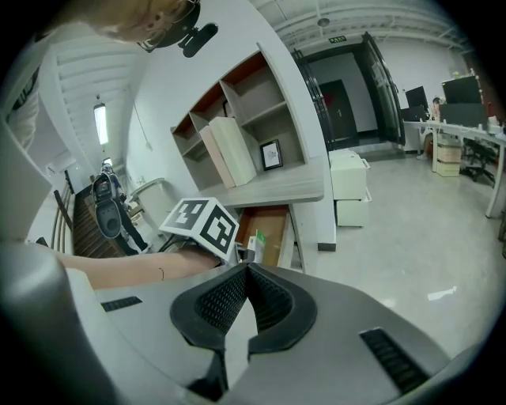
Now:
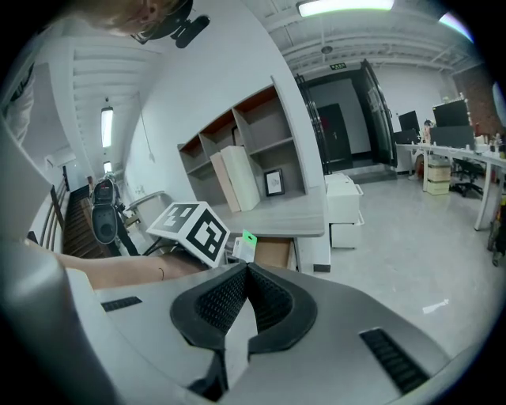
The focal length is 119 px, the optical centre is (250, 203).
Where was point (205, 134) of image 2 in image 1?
[195, 112]
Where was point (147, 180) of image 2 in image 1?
[147, 170]
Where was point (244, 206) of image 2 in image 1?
[238, 180]
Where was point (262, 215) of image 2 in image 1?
[257, 188]
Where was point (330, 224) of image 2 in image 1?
[335, 200]
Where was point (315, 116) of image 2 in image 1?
[317, 93]
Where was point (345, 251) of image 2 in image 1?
[351, 230]
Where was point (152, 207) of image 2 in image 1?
[154, 195]
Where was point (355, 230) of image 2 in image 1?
[362, 208]
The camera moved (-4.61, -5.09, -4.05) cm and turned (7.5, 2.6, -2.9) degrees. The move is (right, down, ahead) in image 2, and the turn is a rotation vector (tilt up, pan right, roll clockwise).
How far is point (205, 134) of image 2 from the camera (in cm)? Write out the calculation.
Same point in image 1: (195, 112)
Lens distortion: too large to triangulate
Depth ≈ 73.5 cm
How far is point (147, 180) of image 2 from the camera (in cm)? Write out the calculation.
Same point in image 1: (147, 170)
Lens distortion: too large to triangulate
Depth ≈ 172.7 cm
